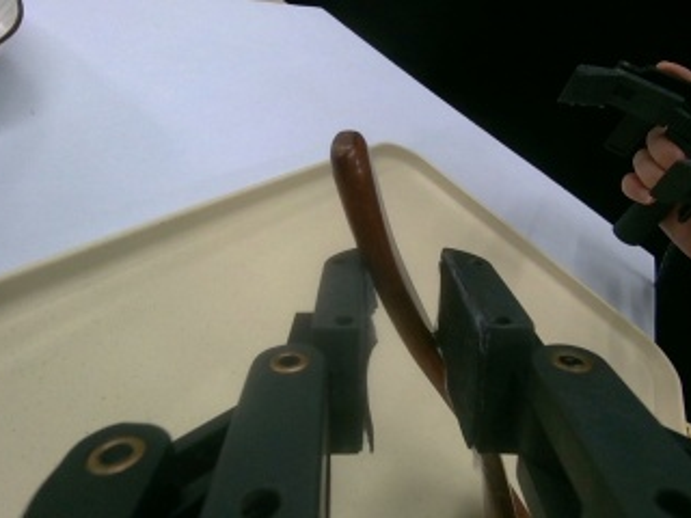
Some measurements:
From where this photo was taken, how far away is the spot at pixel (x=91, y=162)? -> 22.3 centimetres
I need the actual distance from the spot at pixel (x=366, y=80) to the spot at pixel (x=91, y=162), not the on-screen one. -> 32.5 centimetres
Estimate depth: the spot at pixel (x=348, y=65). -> 48.7 centimetres
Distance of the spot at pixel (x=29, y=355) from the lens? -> 14.7 centimetres
